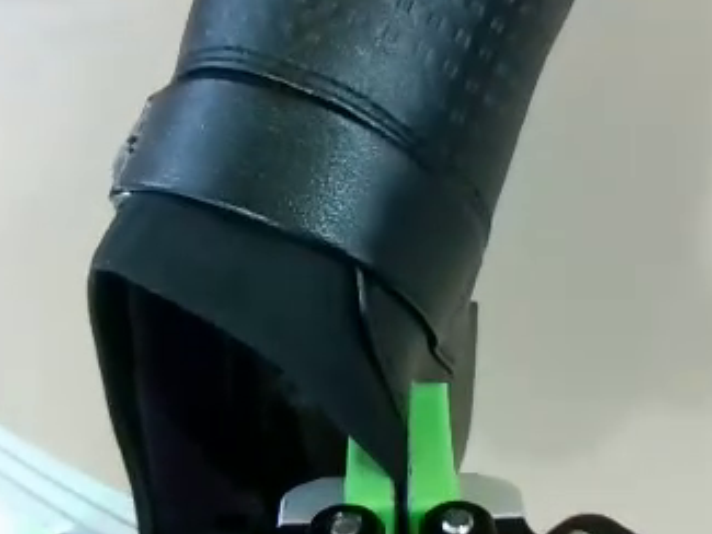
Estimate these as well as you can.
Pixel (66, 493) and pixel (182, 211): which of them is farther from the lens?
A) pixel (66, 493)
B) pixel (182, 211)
A) pixel (66, 493)
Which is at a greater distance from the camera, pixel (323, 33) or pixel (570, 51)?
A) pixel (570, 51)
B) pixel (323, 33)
A) pixel (570, 51)
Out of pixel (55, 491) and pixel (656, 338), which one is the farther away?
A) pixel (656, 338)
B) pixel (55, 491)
B) pixel (55, 491)
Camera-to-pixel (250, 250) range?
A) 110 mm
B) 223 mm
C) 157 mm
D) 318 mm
A) 110 mm
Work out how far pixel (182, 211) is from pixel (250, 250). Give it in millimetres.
12 mm
